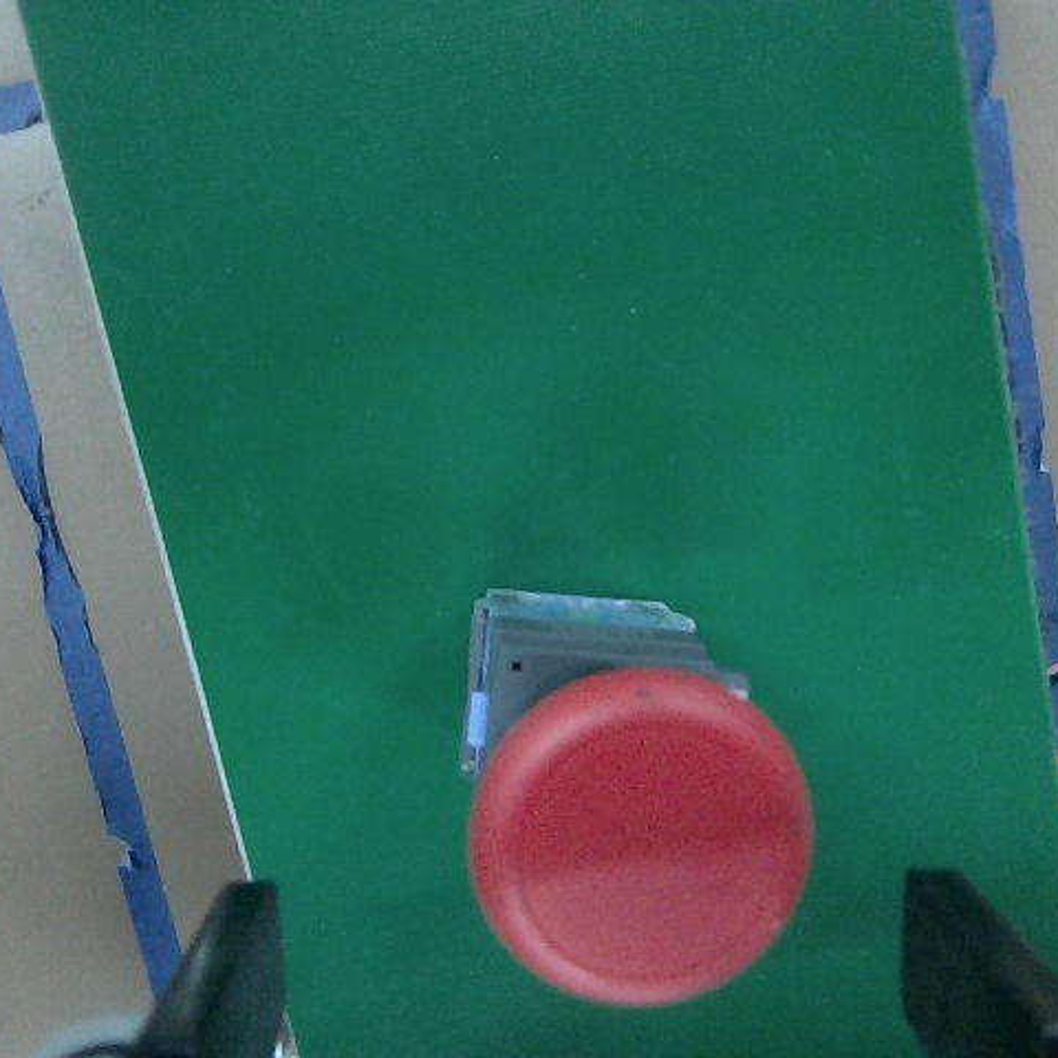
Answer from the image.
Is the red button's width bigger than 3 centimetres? yes
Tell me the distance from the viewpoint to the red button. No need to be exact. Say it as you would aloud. thirteen centimetres
